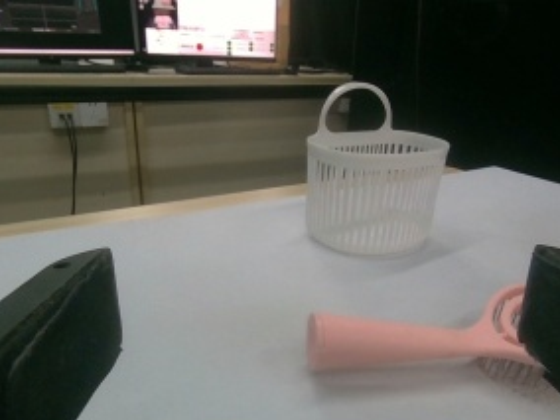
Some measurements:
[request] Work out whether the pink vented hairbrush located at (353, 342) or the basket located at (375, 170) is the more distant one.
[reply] the basket
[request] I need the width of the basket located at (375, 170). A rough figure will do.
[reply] ~5 inches
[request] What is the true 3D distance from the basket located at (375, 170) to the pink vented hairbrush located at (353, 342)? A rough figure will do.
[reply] ~6 inches
